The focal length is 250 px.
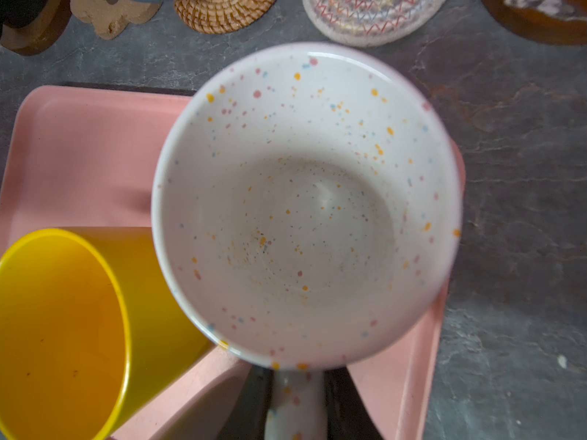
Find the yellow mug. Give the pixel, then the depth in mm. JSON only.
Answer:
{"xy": [56, 324], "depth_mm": 124}

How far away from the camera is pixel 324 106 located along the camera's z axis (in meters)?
0.082

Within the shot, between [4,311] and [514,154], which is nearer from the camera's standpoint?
[4,311]

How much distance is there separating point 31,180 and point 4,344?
20.6cm

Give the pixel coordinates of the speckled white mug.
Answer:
(305, 205)

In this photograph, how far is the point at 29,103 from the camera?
9.15 inches

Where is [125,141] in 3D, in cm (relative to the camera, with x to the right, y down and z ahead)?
(-14.7, -6.5, 21.5)

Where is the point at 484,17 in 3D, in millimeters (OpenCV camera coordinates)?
(121, -121, 153)

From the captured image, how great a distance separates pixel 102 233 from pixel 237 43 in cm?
17.0

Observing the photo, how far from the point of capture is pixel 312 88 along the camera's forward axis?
3.05 inches

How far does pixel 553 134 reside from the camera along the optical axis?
5.60 inches

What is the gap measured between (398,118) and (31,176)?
0.334 m

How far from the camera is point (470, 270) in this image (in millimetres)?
150

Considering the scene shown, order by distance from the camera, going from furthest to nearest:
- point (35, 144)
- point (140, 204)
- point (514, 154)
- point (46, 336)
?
point (35, 144) > point (140, 204) > point (514, 154) > point (46, 336)

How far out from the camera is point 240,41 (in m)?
0.194

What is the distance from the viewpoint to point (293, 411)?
6.3 centimetres

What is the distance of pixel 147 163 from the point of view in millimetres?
207

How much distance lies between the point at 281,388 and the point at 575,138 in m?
0.199

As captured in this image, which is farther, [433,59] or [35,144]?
[35,144]
